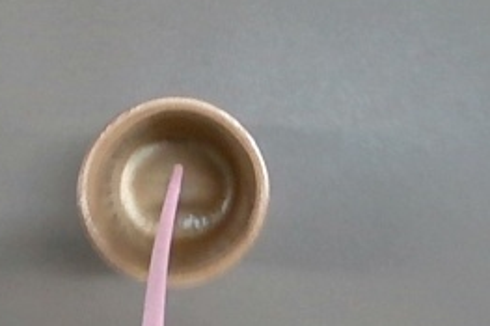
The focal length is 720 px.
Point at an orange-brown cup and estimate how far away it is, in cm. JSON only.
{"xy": [207, 203], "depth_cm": 42.3}
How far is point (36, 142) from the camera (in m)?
0.430
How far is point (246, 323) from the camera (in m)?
0.443
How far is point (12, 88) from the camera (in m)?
0.426
